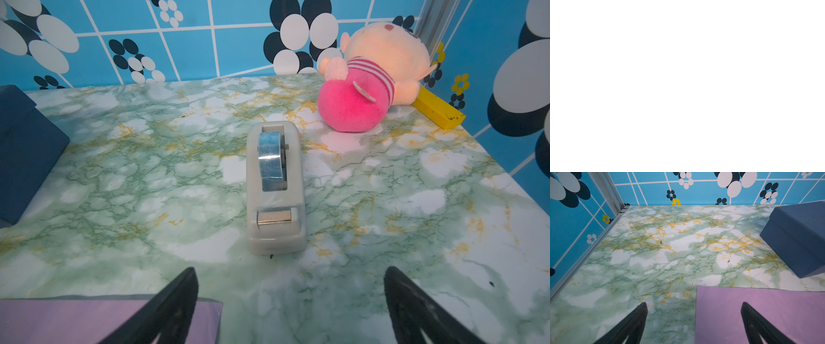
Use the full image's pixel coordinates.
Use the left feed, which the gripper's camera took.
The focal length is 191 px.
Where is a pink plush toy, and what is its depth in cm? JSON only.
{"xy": [371, 86], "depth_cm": 21.0}
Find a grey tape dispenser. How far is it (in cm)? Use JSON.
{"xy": [275, 191], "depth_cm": 16.8}
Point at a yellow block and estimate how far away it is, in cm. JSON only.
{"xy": [437, 112], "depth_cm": 26.1}
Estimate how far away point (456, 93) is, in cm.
33.4
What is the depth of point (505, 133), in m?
0.265
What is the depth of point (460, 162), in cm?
22.6
